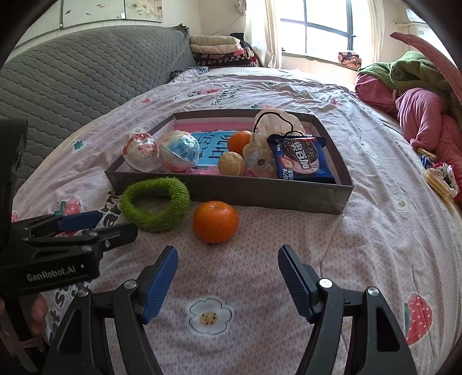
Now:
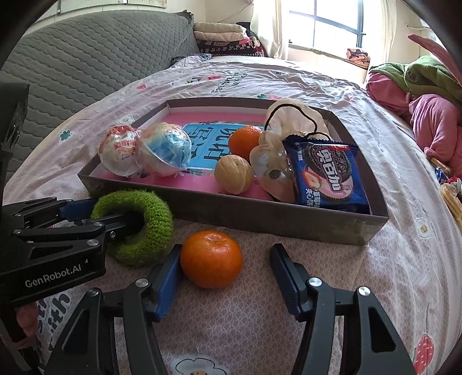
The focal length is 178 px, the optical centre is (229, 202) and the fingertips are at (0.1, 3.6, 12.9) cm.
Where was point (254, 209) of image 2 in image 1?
[246, 186]
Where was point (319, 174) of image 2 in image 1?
[292, 158]
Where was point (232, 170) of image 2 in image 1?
[230, 161]
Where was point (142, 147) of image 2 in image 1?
[163, 148]
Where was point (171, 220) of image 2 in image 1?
[188, 194]
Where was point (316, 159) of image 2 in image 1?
[290, 149]
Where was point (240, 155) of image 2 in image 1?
[236, 151]
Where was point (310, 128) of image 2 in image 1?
[288, 129]
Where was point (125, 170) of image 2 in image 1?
[146, 167]
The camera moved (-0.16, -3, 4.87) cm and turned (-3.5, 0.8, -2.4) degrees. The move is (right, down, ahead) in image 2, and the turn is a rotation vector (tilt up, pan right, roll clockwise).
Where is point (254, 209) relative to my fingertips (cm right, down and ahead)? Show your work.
Match in image 1: (246, 186)
Lens distortion: small
Without the rotation = (246, 186) rotated by (3.5, -0.8, 2.4) degrees = (244, 176)
Disparity in y = 176 - 209 = -33 px
Pixels from centre = 176 - 202 = -26 px
Depth = (focal length * move down - pixels from centre * move ahead) / disparity = (178 * (-3) - (-26) * 4.87) / (-33) = (-534 - (-126.62)) / (-33) = -407.38 / (-33) = 12.3 cm
Right of the camera = (x - centre x) * depth / focal length = (254 - 229) * 12.3 / 178 = 1.7 cm
Down from the camera = (y - centre y) * depth / focal length = (209 - 202) * 12.3 / 178 = 0.5 cm
From the fingertips = (right, down, depth) - fingertips = (1.7, 0.5, 12.3) - (0.1, 3.6, 12.9) = (1.6, -3.1, -0.6) cm
Between the fingers? no
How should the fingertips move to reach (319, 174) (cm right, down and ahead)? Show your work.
Match in image 1: (292, 158)
Lens distortion: too large to triangulate
Estimated depth ~ 11.4 cm
Right of the camera ~ 6.4 cm
Down from the camera ~ -2.0 cm
From the fingertips = (right, down, depth) - fingertips = (6.4, -2.0, 11.4) - (0.1, 3.6, 12.9) = (6.3, -5.6, -1.5) cm
Between the fingers? no
